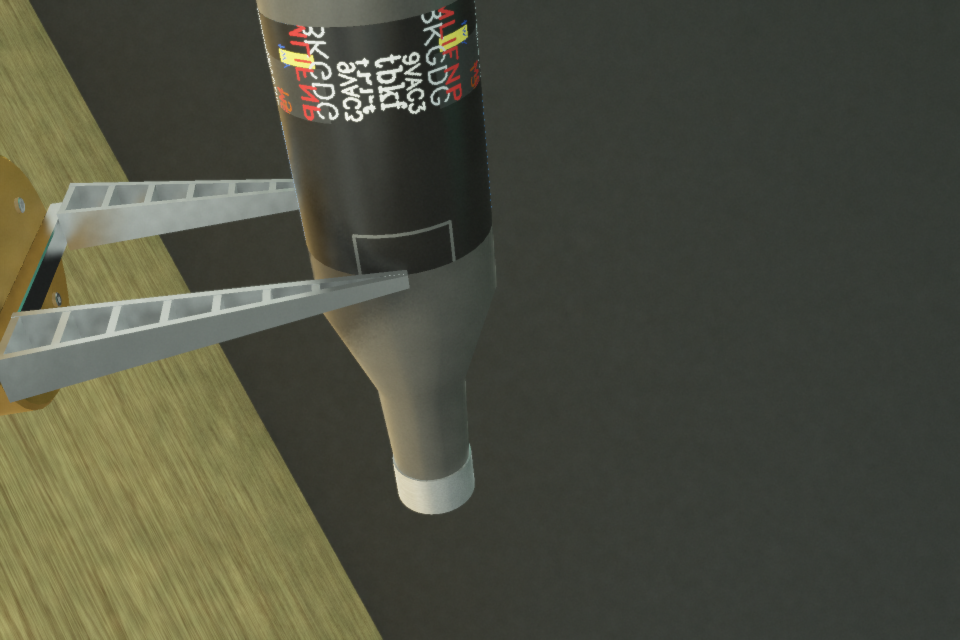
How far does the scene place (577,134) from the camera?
1465 millimetres

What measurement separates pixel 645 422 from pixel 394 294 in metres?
1.117

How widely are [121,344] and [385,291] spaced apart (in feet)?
0.245

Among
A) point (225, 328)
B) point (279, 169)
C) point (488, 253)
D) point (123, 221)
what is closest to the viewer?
point (225, 328)

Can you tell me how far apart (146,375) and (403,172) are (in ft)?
2.508

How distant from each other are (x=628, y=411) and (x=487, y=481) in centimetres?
22.2

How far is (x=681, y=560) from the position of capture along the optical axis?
4.354 ft

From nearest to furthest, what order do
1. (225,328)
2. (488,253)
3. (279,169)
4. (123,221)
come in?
(225,328) → (488,253) → (123,221) → (279,169)

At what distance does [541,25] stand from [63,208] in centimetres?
127.1

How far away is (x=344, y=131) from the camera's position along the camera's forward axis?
0.864 ft

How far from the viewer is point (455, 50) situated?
0.262 m

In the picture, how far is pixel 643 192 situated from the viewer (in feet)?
4.727

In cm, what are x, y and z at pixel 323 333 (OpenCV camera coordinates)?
(-22.8, 2.0, 141.7)

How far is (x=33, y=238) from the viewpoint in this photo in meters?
0.318

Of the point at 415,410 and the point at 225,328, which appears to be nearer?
the point at 225,328

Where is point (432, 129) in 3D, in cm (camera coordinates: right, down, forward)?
(-1.3, -5.2, 26.7)

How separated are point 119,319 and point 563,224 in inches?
46.94

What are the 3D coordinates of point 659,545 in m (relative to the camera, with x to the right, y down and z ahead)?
(0.246, 0.309, 1.332)

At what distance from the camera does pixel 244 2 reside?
1.537 m

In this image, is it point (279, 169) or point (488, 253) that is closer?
point (488, 253)

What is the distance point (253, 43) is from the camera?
4.990ft

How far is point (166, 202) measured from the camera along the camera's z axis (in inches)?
12.98
